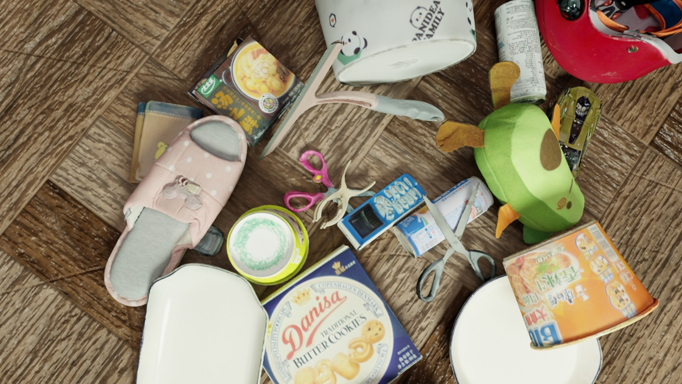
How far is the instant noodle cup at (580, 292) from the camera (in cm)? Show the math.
Endpoints: (532, 347), (653, 297)
Real span: about 15.8 cm
Apparent span = sqrt((653 - 532)^2 + (347 - 297)^2) = 131 px
Focal length: about 490 px
Depth = focal length * real span / apparent span = 490 * 15.8 / 131 = 59.1 cm
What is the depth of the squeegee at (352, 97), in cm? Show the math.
Endpoints: (259, 156), (444, 119)
Real span: about 25.3 cm
Apparent span = sqrt((444 - 259)^2 + (156 - 119)^2) = 189 px
Depth = focal length * real span / apparent span = 490 * 25.3 / 189 = 65.6 cm
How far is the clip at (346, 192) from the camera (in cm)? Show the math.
Endpoints: (312, 222), (375, 182)
Real span: about 10.2 cm
Apparent span = sqrt((375 - 312)^2 + (222 - 182)^2) = 75 px
Depth = focal length * real span / apparent span = 490 * 10.2 / 75 = 66.6 cm
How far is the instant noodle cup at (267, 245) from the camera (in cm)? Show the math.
Endpoints: (226, 245), (308, 245)
Real span: about 10.5 cm
Apparent span = 308 - 226 = 82 px
Depth = focal length * real span / apparent span = 490 * 10.5 / 82 = 62.7 cm
